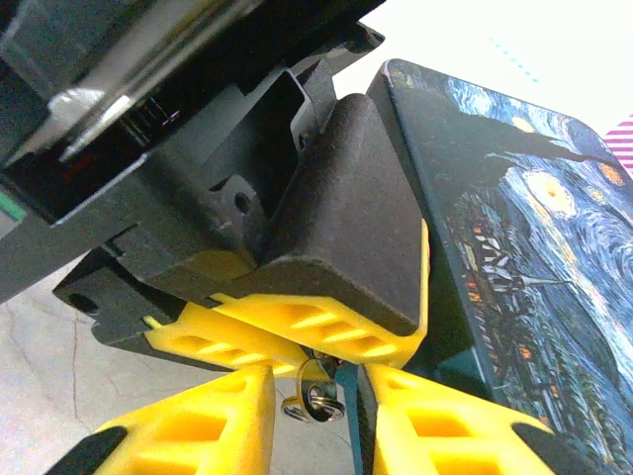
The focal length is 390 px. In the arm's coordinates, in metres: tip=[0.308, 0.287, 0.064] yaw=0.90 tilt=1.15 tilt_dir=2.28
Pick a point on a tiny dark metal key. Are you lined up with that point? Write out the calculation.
Tiny dark metal key: pixel (316, 398)
Spot straight below the gripper: (318, 385)
Offset right in the image ≈ 0.001 m
Offset up in the image ≈ -0.003 m
Image right, in the arm's axes = (cos(yaw), sin(yaw)) = (cos(0.90), sin(0.90)) = (0.622, 0.783)
Image up, in the arm's axes = (-sin(yaw), cos(yaw)) = (-0.783, 0.622)
Move = offset right × image right + offset up × image up = 0.001 × (0.622, 0.783) + (-0.003) × (-0.783, 0.622) = (0.003, -0.001) m
Goal = tip + move = (0.308, 0.287) + (0.003, -0.001) = (0.311, 0.286) m
Distance to move = √(0.003² + (-0.001)²) = 0.003 m
Lined up (within 0.02 m)? 0.003 < 0.02, so yes
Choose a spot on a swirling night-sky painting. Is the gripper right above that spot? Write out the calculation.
Swirling night-sky painting: pixel (515, 256)
Spot straight below the gripper: (318, 385)
Offset right in the image ≈ 0.056 m
Offset up in the image ≈ 0.038 m
Image right, in the arm's axes = (cos(yaw), sin(yaw)) = (cos(0.90), sin(0.90)) = (0.622, 0.783)
Image up, in the arm's axes = (-sin(yaw), cos(yaw)) = (-0.783, 0.622)
Move = offset right × image right + offset up × image up = 0.056 × (0.622, 0.783) + 0.038 × (-0.783, 0.622) = (0.005, 0.067) m
Goal = tip + move = (0.308, 0.287) + (0.005, 0.067) = (0.313, 0.354) m
Distance to move = √(0.005² + 0.067²) = 0.067 m
Lined up (within 0.02 m)? 0.067 ≥ 0.02, so no
